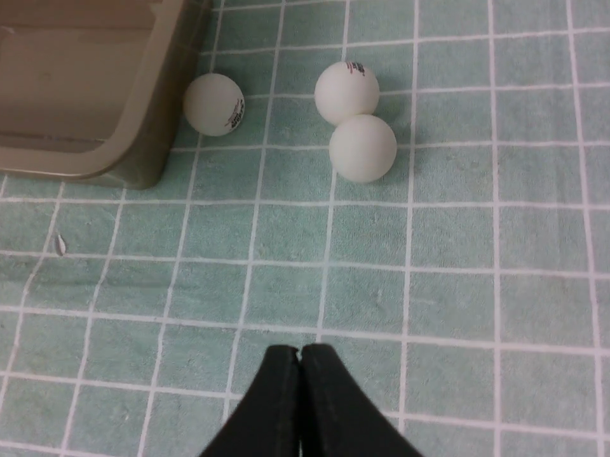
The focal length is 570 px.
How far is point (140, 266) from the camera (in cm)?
37.7
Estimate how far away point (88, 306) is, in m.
0.38
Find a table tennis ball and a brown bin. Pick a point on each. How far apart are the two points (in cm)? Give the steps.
Table tennis ball: pixel (212, 100), depth: about 37.2 cm
Brown bin: pixel (17, 86), depth: about 45.8 cm
Gap in the image plane: about 16.7 cm
Depth gap = 45.8 - 37.2 = 8.6 cm
Distance = sqrt(gap in the image plane^2 + depth gap^2) = sqrt(16.7^2 + 8.6^2) = 18.8 cm
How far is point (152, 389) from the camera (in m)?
0.34
